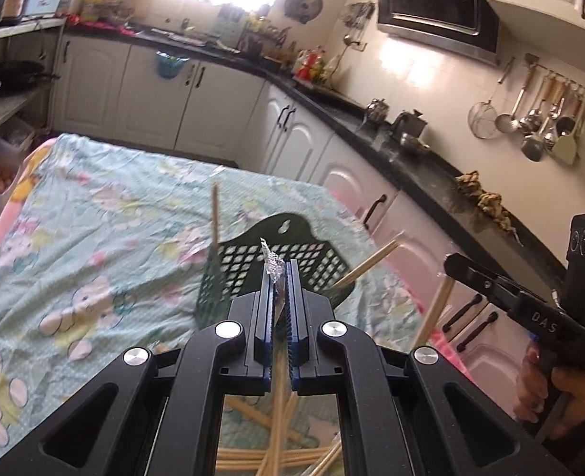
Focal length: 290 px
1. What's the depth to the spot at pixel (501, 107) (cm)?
90.4
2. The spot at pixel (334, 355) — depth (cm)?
7.8
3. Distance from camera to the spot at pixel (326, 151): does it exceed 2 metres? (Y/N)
N.
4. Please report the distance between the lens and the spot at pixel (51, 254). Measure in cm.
29.9
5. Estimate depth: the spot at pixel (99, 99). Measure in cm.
123.5
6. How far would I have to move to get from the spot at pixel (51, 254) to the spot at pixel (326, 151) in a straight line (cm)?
94.6
